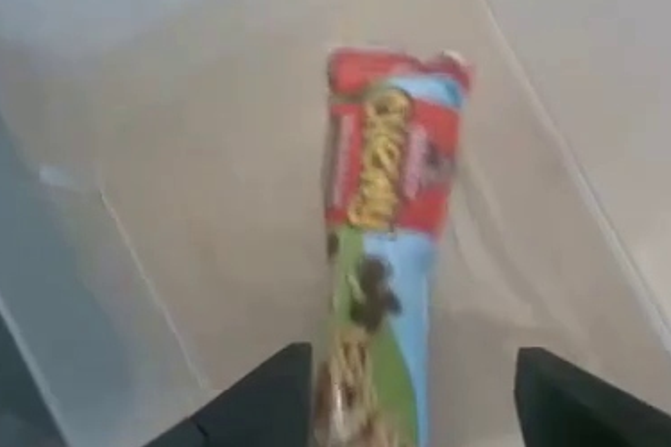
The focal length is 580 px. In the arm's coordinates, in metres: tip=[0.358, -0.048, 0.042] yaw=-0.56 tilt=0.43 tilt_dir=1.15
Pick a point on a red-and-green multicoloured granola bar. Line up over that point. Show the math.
Red-and-green multicoloured granola bar: pixel (382, 283)
Going straight down, the gripper lands at: (411, 372)
Offset right in the image ≈ -0.006 m
Offset up in the image ≈ 0.020 m
Image right, in the arm's axes = (cos(yaw), sin(yaw)) = (cos(-0.56), sin(-0.56)) = (0.847, -0.531)
Image up, in the arm's axes = (-sin(yaw), cos(yaw)) = (0.531, 0.847)
Move = offset right × image right + offset up × image up = -0.006 × (0.847, -0.531) + 0.020 × (0.531, 0.847) = (0.006, 0.020) m
Goal = tip + move = (0.358, -0.048) + (0.006, 0.020) = (0.364, -0.028) m
Distance to move = √(0.006² + 0.020²) = 0.021 m
Lined up before moving (within 0.02 m)? 0.021 ≥ 0.02, so no
